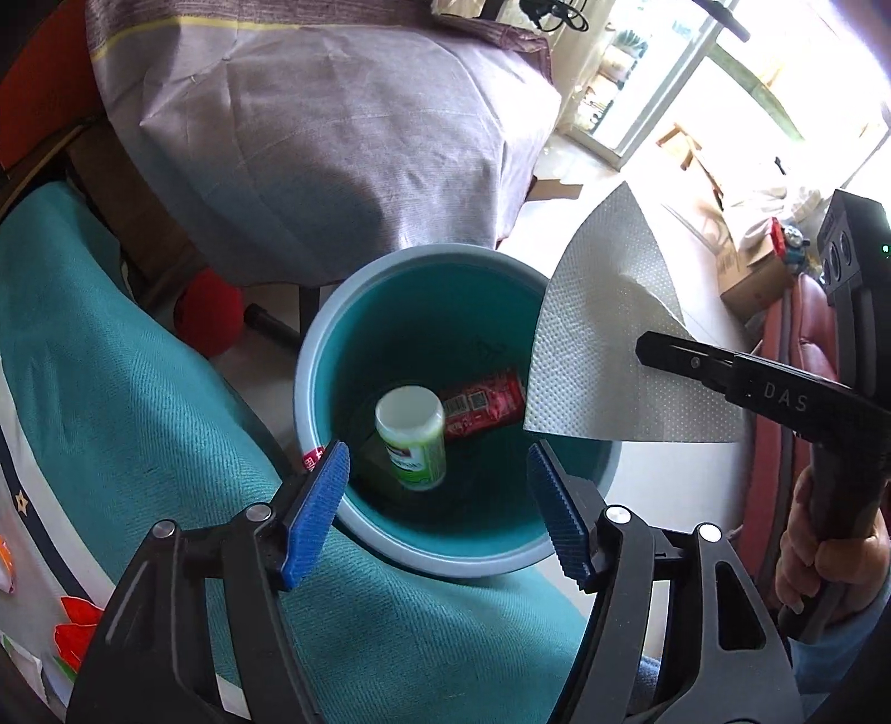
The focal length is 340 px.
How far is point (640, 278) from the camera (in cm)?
16.4
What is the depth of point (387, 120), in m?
0.238
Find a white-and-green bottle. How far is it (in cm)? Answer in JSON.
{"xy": [415, 440], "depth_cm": 22.7}
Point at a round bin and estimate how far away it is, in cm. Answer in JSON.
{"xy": [312, 357], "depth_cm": 19.9}
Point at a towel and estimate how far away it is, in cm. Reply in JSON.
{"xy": [602, 334], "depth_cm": 16.5}
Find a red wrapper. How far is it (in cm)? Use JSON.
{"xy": [485, 404], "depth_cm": 32.2}
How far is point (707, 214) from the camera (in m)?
1.408
